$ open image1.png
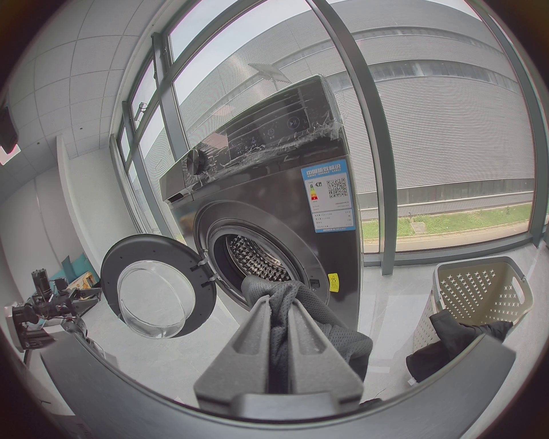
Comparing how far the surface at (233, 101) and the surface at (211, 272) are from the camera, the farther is the surface at (233, 101).
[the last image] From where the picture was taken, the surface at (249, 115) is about 0.217 metres away.
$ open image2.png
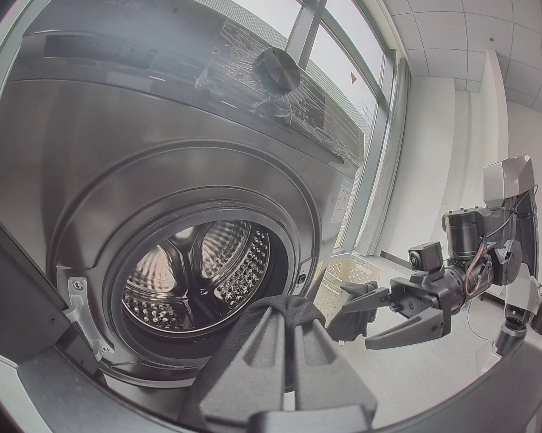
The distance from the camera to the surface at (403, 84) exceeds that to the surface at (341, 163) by 1.177 metres.
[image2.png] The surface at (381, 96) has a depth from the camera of 1.486 metres.
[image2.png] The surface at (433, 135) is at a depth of 1.494 metres.
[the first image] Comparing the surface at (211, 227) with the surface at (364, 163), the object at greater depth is the surface at (364, 163).
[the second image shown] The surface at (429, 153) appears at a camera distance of 1.554 metres.
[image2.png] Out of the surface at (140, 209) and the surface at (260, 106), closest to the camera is the surface at (140, 209).
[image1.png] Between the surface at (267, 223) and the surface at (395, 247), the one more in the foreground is the surface at (267, 223).
